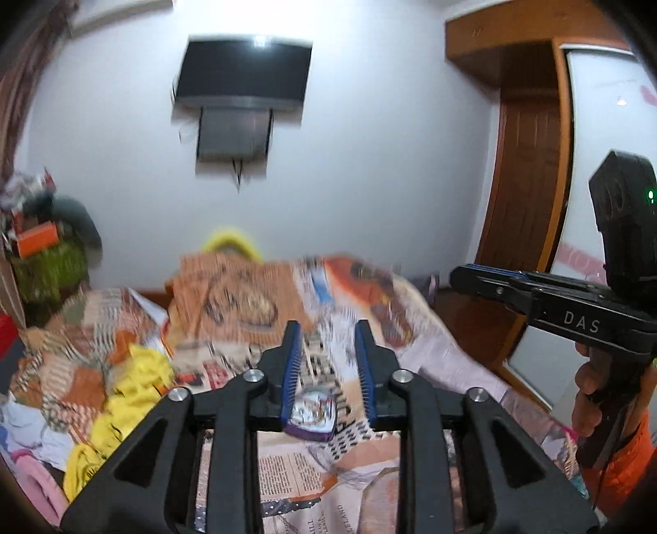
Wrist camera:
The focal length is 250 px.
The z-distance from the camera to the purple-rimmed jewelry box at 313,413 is 34.2 centimeters.
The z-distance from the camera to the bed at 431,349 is 52.2 centimeters.
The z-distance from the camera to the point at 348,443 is 28.8 centimeters.
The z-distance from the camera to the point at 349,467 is 24.4 centimeters.
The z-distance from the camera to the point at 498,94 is 153.0 centimeters.
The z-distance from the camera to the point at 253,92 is 107.6 centimeters.
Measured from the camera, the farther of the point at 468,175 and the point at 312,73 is the point at 468,175.
